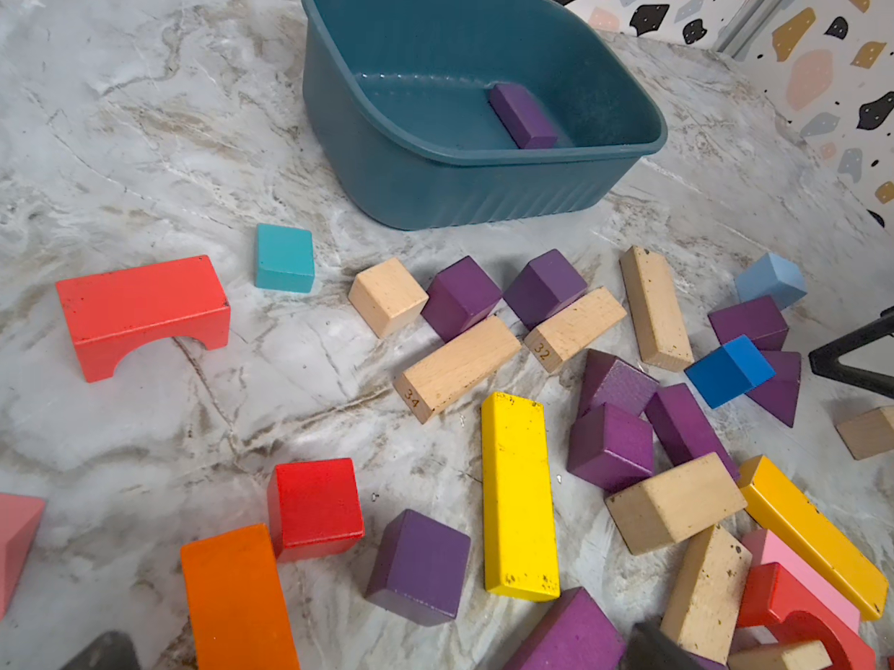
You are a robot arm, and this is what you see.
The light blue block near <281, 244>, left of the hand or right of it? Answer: left
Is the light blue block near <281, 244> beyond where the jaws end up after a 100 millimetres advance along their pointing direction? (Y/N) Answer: Y
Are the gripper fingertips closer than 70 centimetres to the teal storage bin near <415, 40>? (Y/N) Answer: Y
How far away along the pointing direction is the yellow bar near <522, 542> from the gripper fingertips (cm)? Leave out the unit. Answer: 9.5
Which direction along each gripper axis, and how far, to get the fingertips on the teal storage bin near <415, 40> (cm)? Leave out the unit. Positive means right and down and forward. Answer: 2.4, -12.9, 35.7
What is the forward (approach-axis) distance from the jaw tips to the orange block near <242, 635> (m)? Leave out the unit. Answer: 0.039
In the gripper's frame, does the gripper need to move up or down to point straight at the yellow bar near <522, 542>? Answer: down
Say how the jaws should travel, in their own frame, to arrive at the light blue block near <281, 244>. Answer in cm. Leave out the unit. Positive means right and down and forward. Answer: -5.1, -3.1, 18.0
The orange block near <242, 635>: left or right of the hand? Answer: left
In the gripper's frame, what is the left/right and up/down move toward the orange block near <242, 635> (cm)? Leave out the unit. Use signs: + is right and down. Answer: -4.4, 5.0
